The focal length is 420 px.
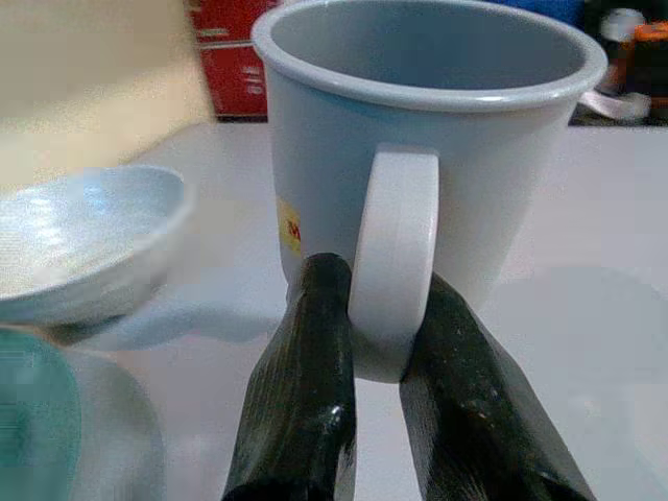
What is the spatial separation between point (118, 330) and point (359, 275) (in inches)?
10.11

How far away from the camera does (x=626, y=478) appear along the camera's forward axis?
178mm

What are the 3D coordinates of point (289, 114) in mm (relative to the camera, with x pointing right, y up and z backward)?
(-11, 31, -100)

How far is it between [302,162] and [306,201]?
1.2cm

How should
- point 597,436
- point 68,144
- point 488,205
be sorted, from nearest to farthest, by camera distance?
point 488,205, point 597,436, point 68,144

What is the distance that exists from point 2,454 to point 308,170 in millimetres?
203

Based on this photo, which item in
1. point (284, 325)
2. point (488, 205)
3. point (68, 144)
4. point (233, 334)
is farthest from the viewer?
point (68, 144)

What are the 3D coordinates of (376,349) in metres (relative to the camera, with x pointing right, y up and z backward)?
(0.007, -0.017, -0.071)

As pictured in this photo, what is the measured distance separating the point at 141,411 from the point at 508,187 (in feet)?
0.702

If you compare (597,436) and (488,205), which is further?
(597,436)

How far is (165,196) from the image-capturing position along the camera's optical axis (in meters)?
0.306

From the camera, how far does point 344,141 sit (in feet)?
0.293

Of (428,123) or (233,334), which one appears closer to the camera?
(428,123)

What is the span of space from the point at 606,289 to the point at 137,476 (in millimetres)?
287

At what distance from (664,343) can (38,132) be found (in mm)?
549

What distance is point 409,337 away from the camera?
69 millimetres

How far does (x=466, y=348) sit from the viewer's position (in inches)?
2.47

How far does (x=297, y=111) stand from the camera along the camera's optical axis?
9.5 centimetres

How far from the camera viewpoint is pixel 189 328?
0.886ft

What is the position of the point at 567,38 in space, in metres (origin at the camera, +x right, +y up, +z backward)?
(0.061, 0.055, -0.110)

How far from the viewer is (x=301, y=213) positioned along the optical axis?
11.9 centimetres

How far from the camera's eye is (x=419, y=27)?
13.9 cm

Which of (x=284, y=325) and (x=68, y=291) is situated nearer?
(x=284, y=325)
